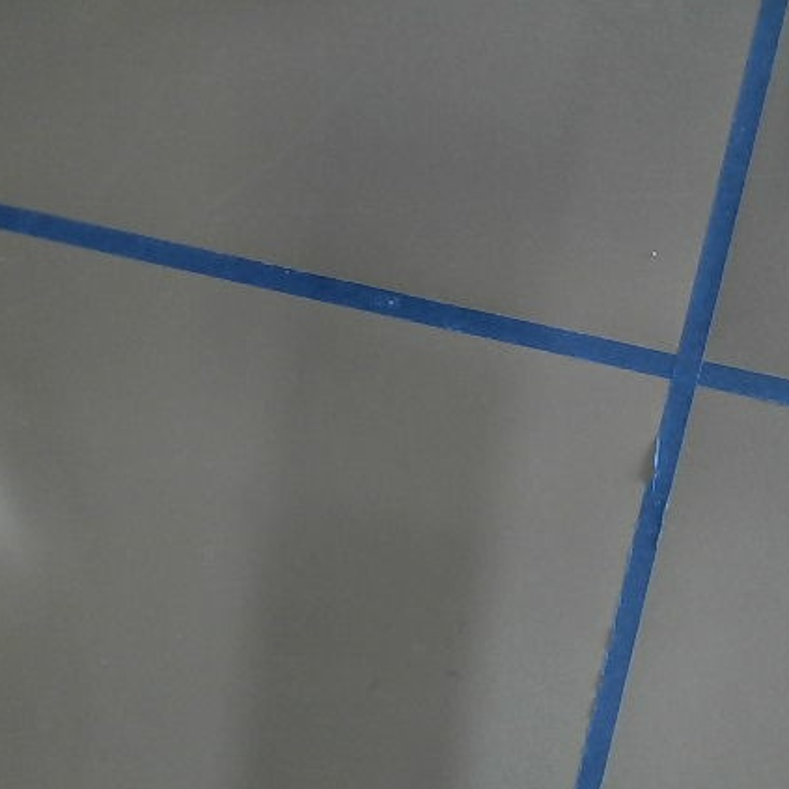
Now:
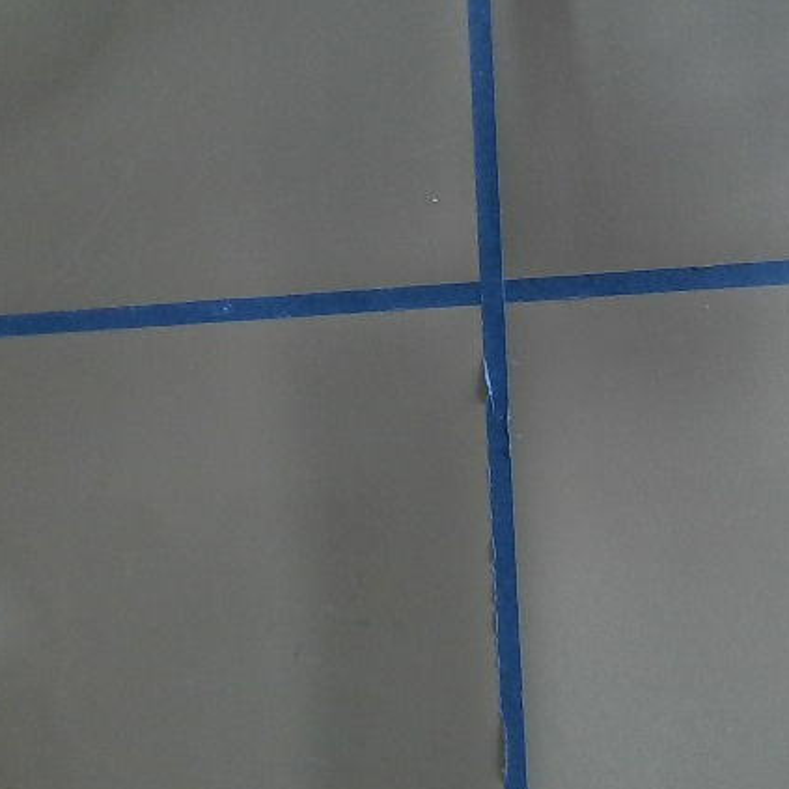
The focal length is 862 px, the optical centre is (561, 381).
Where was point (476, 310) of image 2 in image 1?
[665, 383]
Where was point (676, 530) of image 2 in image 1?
out of view
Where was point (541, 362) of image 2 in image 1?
[717, 458]
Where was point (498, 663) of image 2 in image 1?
[584, 751]
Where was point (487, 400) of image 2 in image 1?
[650, 480]
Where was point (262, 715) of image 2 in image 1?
[318, 739]
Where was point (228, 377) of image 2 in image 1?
[374, 377]
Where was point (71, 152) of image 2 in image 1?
[258, 72]
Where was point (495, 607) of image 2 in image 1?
[596, 694]
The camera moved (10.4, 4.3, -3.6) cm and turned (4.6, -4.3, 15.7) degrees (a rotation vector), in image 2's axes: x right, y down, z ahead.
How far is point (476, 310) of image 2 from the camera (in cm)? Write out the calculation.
Match in image 1: (665, 383)
Lens distortion: small
Without the rotation = (665, 383) rotated by (-4.6, 4.3, -15.7) degrees = (737, 414)
Disparity in x = 737 - 476 = 261 px
Pixels from centre = 737 - 561 = 176 px
Depth = (focal length * move right - pixels from centre * move ahead) / disparity = (862 * 10.4 - 176 * (-3.6)) / 261 = (8964.8 - (-633.6)) / 261 = 9598.4 / 261 = 36.8 cm
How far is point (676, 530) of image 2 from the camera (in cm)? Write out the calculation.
Match in image 1: out of view, so can't triangulate
Estimated depth ≈ 35.7 cm
